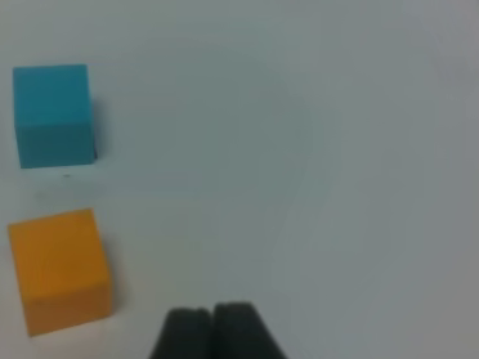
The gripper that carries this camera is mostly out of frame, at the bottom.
- In the direction the gripper is pointing, how far off is the blue cube at pixel [52, 95]?
- 0.302 metres.
- In the direction the gripper is pointing, how far off is the small plain orange cube at pixel [63, 276]?
- 0.206 metres.
- can u tell if the blue cube at pixel [52, 95] is left or right of gripper
- Left.
- Is the small plain orange cube at pixel [63, 276] positioned to the left or right of the gripper in this frame?
- Left.
